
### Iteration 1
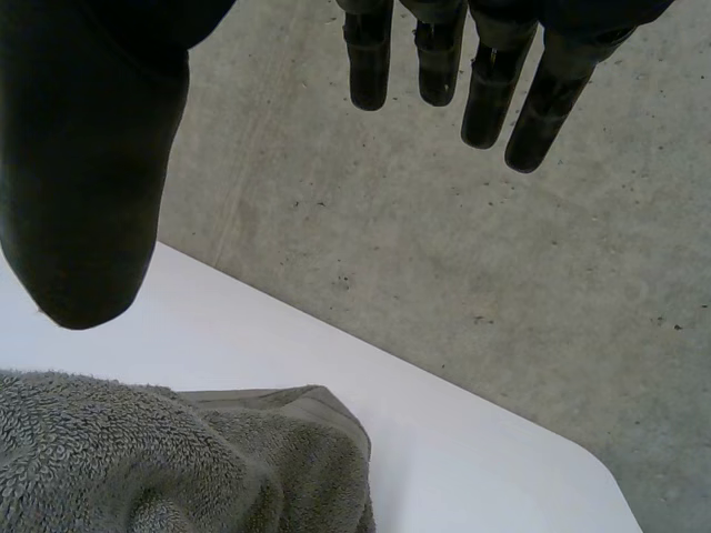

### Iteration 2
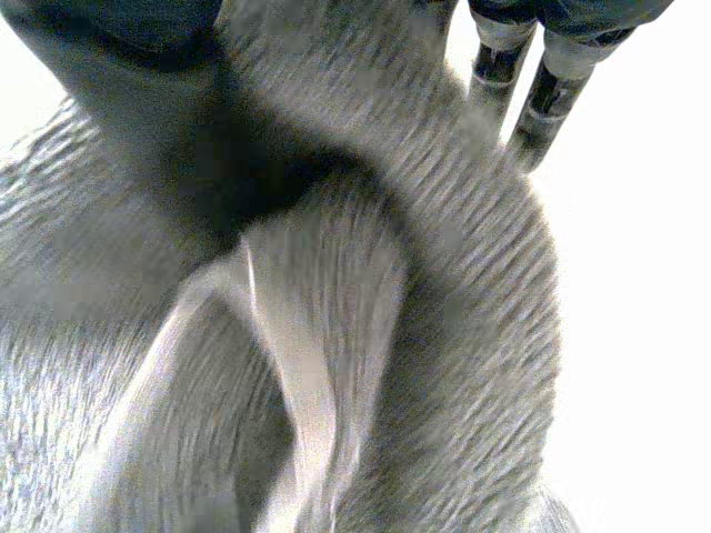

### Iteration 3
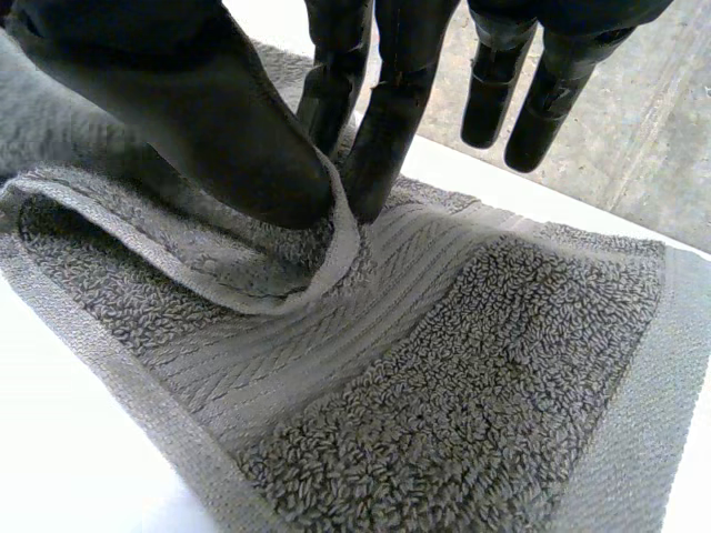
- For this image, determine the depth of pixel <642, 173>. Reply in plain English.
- The camera's distance to pixel <642, 173> comes out to 492 mm.
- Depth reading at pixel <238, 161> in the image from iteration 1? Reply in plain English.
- Relative to the camera, pixel <238, 161> in the image from iteration 1 sits at a depth of 673 mm.
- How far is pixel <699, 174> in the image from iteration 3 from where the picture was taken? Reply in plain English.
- Pixel <699, 174> in the image from iteration 3 sits 458 mm from the camera.
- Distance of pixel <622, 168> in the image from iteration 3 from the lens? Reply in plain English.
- Along the camera's viewing axis, pixel <622, 168> in the image from iteration 3 is 505 mm out.
